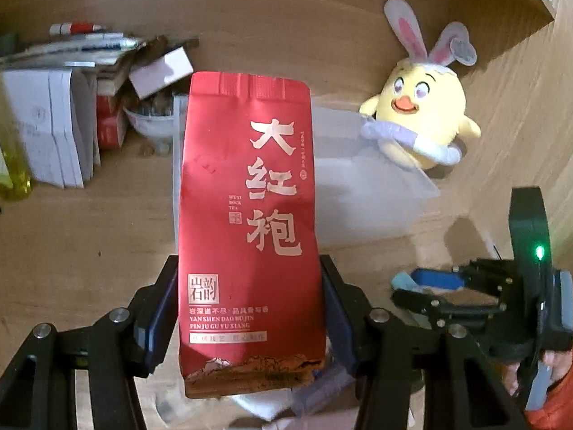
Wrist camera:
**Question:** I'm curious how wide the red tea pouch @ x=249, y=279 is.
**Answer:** Approx. 2.0 in.

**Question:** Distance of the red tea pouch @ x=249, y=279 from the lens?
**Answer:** Approx. 3.7 in.

